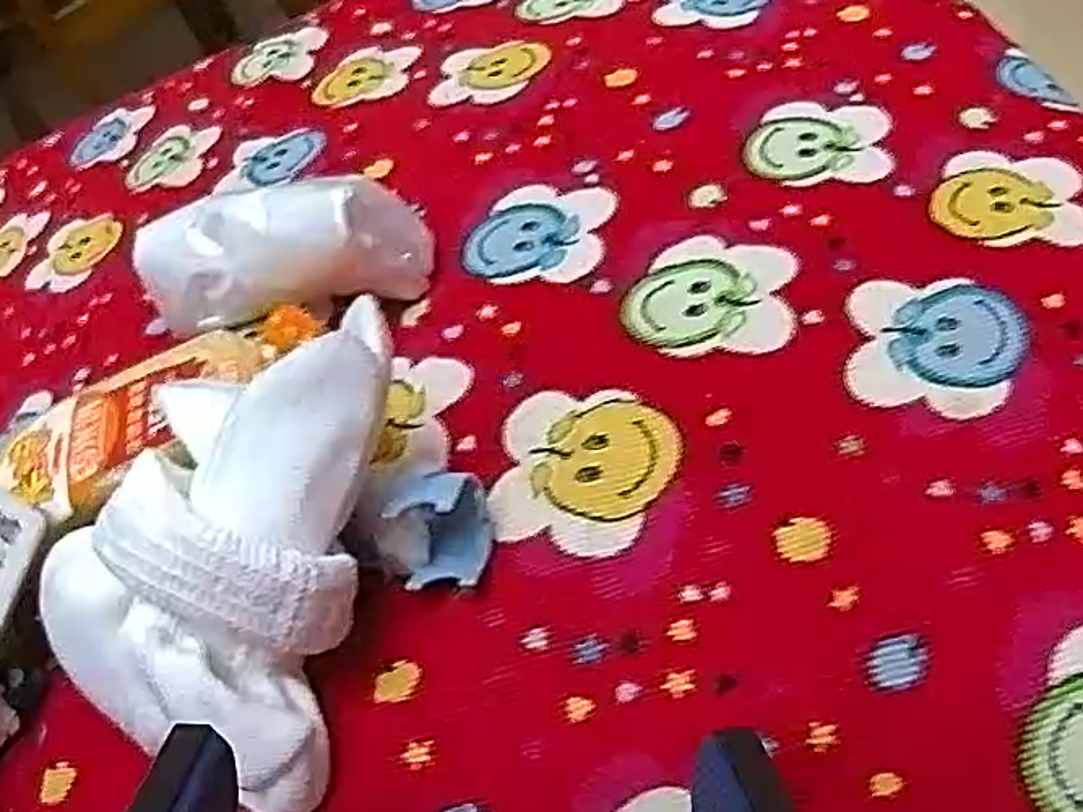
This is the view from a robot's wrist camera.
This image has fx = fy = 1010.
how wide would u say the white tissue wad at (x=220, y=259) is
0.026 metres
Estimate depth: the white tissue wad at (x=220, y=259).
0.231 metres
